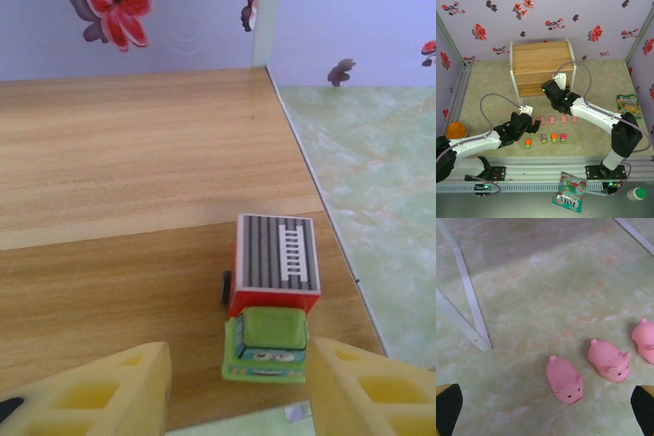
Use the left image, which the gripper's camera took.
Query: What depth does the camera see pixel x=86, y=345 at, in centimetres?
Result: 13.1 centimetres
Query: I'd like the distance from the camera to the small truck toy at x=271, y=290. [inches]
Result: 4.2 inches
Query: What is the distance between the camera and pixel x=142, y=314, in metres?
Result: 0.138 metres
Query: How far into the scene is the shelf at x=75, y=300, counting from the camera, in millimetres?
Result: 140 millimetres
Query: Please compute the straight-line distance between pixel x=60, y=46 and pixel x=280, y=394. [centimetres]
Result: 44.8 centimetres
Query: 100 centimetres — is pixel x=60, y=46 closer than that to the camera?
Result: yes
